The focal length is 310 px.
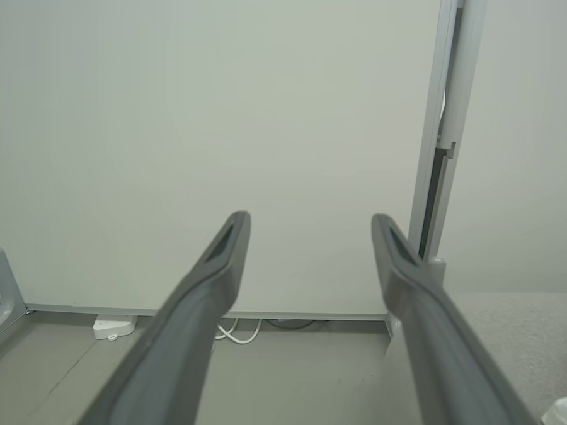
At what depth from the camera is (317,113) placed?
0.579 metres

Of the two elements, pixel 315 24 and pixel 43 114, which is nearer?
pixel 315 24

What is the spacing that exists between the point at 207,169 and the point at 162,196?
0.121 meters

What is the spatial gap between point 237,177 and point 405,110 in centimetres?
35.5

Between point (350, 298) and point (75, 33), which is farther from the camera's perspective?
point (350, 298)

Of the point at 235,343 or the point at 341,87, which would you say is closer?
the point at 341,87

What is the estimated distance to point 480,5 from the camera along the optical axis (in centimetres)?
47.4

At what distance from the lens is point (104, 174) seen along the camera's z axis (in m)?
0.671

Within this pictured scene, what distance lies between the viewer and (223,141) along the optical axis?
2.028 feet

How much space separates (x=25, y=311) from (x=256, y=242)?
0.654 metres

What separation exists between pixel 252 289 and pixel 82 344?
0.454 meters

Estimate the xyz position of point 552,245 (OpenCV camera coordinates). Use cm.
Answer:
(60.9, 7.7, 62.9)

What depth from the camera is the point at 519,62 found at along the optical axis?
501mm

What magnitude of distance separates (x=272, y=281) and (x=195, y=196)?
10.31 inches

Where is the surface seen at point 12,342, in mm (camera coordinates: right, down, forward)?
(-687, 329, 817)

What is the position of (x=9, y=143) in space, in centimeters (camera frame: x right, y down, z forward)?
(-56.7, -14.3, 66.7)

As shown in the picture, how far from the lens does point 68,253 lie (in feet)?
2.491

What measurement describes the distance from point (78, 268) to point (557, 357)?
2.984ft

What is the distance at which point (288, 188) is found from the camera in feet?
2.109

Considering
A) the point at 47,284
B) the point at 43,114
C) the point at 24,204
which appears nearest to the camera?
the point at 43,114

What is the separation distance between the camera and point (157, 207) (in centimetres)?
68.9

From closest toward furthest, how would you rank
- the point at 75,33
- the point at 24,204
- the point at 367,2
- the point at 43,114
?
the point at 367,2
the point at 75,33
the point at 43,114
the point at 24,204

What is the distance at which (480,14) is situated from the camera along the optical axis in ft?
1.573
